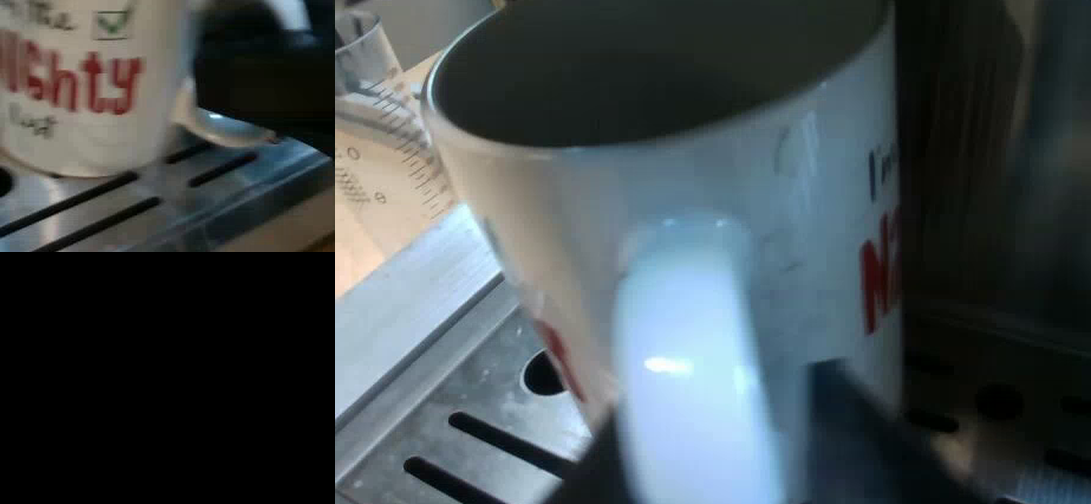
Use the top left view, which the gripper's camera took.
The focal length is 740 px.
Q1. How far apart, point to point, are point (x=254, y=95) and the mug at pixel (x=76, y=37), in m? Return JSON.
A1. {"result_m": 0.063}

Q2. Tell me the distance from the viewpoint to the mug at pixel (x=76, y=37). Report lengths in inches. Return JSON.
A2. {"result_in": 9.6}

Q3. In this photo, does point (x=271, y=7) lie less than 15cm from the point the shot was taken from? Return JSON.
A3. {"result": false}

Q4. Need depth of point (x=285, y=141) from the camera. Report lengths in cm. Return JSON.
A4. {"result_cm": 31.2}

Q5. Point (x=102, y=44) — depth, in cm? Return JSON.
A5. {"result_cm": 24.5}

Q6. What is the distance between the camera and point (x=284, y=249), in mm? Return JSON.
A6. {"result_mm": 303}

